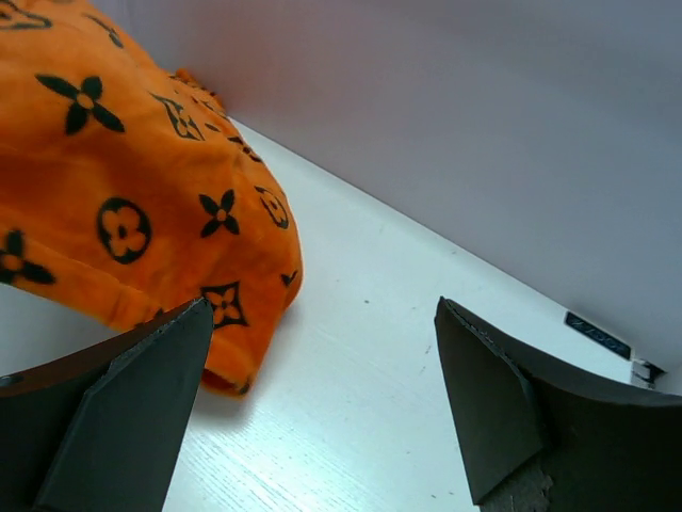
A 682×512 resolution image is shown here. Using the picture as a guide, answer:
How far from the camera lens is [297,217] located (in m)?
0.712

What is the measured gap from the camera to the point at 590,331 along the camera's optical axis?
67.5 cm

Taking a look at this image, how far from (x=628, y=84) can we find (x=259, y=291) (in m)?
0.486

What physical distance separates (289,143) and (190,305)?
74.5cm

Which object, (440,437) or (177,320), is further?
(440,437)

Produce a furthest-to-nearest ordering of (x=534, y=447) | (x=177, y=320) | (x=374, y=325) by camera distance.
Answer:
(x=374, y=325)
(x=177, y=320)
(x=534, y=447)

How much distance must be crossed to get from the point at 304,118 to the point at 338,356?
0.456 m

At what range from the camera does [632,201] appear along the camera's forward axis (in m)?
0.554

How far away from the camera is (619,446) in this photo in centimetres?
5.4

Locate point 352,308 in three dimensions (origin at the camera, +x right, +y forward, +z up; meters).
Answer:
(0.013, 0.609, -0.070)

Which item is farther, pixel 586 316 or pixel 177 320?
pixel 586 316

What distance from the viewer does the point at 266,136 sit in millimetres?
855

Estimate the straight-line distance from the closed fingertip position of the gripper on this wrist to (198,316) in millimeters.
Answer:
43

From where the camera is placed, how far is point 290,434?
476 millimetres

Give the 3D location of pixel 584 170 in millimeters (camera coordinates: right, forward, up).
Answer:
(328, 565, 123)

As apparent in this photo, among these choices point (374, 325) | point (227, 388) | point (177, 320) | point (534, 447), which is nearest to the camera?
point (534, 447)

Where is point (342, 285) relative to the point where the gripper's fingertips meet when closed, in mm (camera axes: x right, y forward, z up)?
(5, 485, -21)

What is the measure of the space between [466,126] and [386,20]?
7.50 inches

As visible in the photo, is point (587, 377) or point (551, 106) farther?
point (551, 106)

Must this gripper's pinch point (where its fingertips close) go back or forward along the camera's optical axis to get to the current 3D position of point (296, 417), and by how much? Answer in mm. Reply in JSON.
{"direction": "forward", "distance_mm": 341}

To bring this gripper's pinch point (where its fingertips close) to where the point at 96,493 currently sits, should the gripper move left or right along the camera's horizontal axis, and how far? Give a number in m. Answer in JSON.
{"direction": "left", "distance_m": 0.042}

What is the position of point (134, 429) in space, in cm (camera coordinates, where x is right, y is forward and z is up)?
(-4.7, 9.3, -3.8)

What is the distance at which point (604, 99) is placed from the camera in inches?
19.98

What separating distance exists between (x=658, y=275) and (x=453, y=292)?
0.284 meters

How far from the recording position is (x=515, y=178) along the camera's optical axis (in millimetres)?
625

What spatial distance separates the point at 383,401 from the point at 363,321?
11.8 cm

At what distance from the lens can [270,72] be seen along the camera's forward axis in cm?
76.1
